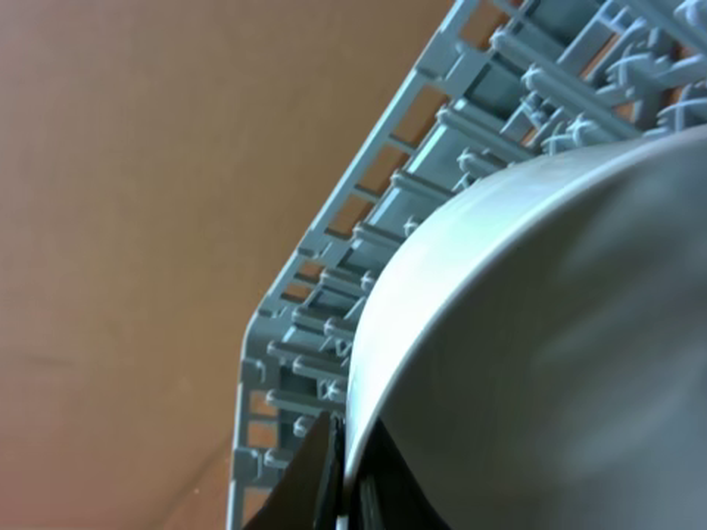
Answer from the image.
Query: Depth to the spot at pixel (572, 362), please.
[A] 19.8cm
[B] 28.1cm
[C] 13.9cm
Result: [C]
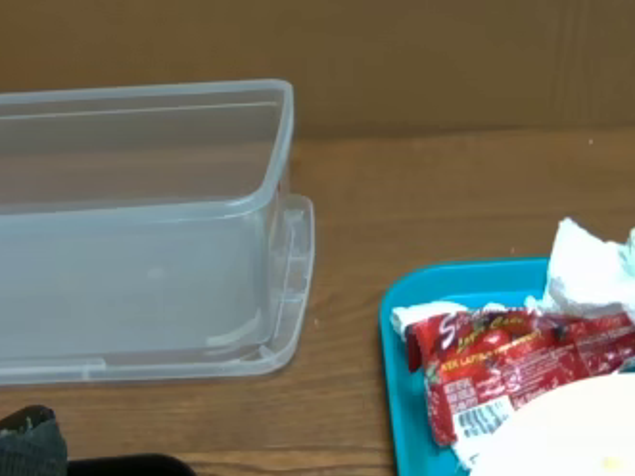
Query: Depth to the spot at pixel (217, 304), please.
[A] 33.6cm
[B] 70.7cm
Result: [A]
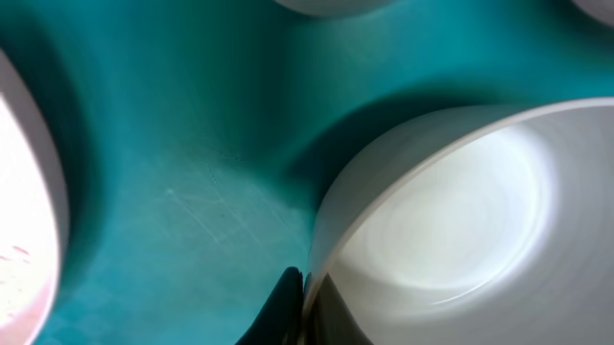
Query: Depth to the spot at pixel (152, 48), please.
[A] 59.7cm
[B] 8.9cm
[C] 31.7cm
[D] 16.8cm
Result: [B]
